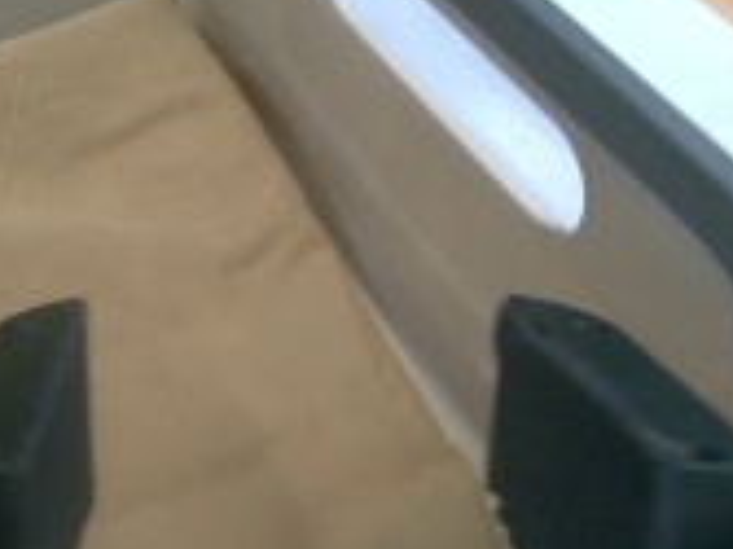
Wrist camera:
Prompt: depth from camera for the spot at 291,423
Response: About 188 mm.

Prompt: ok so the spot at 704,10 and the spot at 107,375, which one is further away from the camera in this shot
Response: Looks like the spot at 704,10.

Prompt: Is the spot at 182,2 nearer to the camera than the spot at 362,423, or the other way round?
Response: The spot at 362,423, it seems.

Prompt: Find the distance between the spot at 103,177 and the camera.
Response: Its depth is about 207 mm.

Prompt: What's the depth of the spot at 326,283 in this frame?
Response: 210 mm from the camera.

